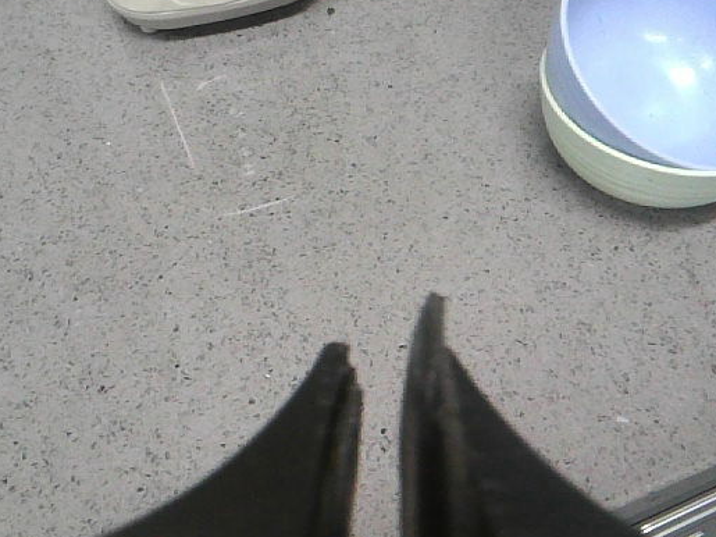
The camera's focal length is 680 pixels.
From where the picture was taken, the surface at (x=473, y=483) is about 0.074 meters away.
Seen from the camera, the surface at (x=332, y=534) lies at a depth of 0.076 meters.
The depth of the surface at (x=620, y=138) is 0.303 meters.
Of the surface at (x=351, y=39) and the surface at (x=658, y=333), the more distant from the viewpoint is the surface at (x=351, y=39).
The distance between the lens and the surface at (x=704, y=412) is 0.296 meters.
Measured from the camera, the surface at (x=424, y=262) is 0.347 meters away.
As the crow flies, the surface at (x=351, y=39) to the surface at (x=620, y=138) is 0.216 meters.
